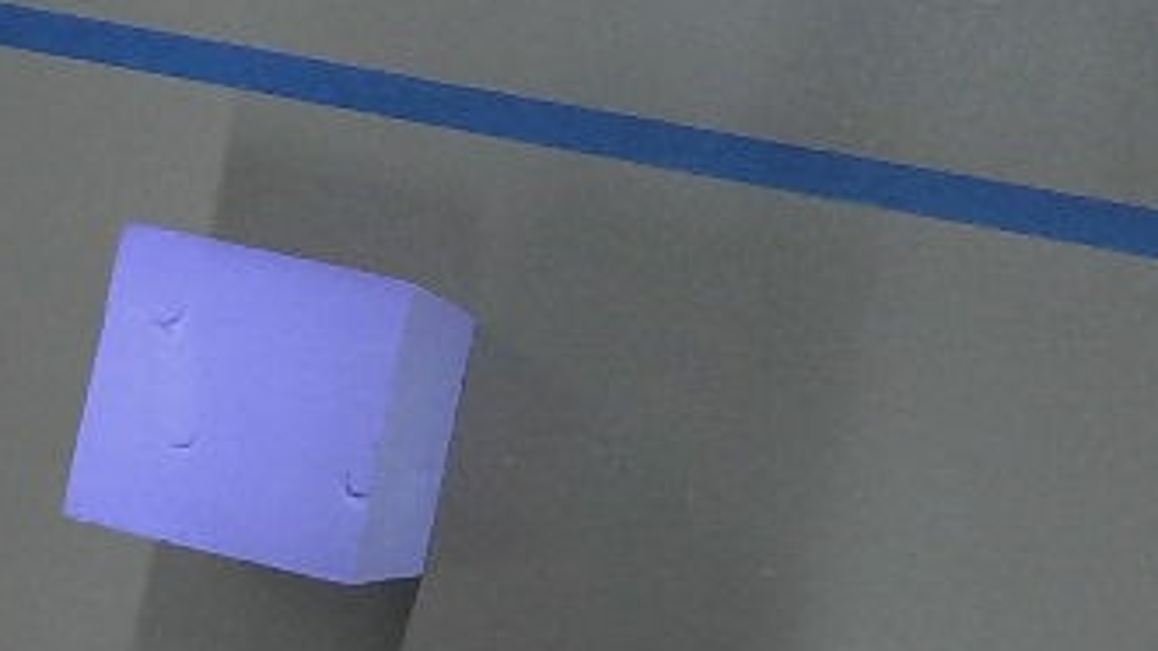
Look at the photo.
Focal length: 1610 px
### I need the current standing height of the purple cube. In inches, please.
2.5 in

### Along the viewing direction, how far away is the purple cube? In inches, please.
12.4 in

